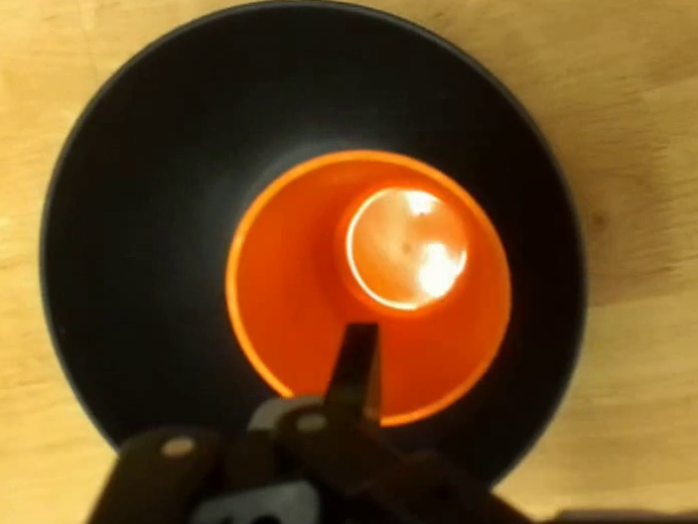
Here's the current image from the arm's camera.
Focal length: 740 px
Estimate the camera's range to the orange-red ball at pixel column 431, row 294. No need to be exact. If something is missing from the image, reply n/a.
n/a
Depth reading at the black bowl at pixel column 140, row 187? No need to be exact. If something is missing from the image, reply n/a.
10 in
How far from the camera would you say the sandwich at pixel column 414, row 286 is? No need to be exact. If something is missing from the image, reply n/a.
n/a
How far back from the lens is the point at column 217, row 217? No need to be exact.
11 in
